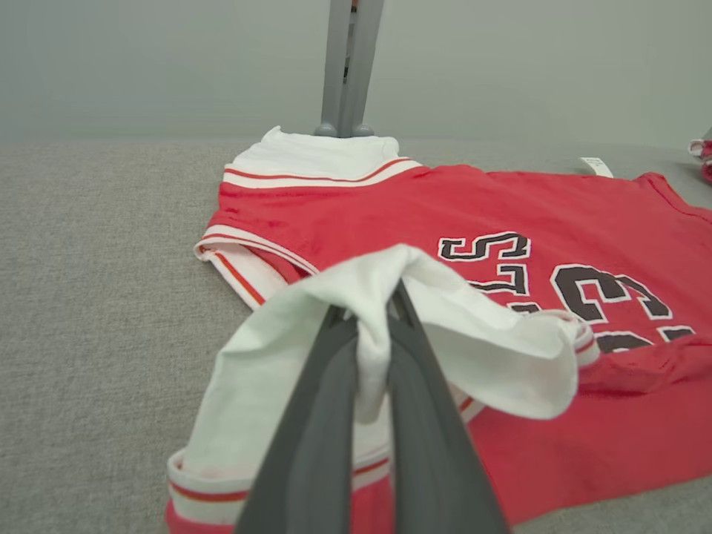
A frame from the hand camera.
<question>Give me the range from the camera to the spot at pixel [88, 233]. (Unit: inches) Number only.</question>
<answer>8</answer>
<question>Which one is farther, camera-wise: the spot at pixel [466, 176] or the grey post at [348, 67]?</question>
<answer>grey post at [348, 67]</answer>
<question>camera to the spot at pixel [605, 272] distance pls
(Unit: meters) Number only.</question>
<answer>0.24</answer>
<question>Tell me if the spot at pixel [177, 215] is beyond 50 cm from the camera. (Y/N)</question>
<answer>N</answer>
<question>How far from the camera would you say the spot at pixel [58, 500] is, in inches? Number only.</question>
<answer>5</answer>
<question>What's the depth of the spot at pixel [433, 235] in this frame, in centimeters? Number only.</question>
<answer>25</answer>
